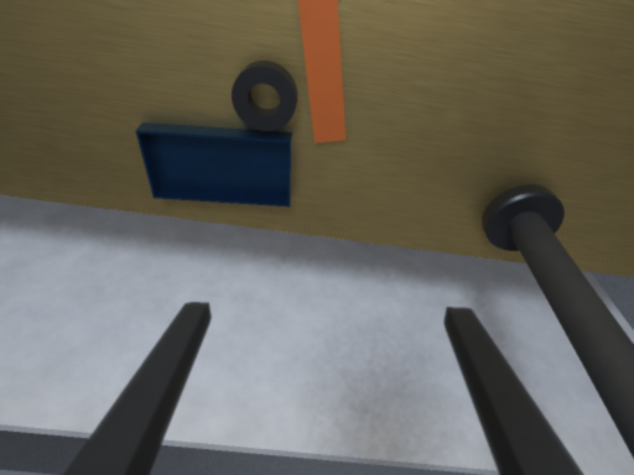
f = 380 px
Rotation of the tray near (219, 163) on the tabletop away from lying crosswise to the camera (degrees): 3
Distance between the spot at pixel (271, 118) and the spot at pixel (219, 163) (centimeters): 9.3
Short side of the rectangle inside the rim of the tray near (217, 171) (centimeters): 8.0
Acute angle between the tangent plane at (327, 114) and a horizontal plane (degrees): 0
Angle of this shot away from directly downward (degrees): 40
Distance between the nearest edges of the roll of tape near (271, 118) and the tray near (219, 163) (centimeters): 0.8
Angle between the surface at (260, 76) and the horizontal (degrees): 0
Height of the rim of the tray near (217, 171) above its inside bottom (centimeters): 1.8
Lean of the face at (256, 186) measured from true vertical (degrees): 90
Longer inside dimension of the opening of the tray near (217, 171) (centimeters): 15.7
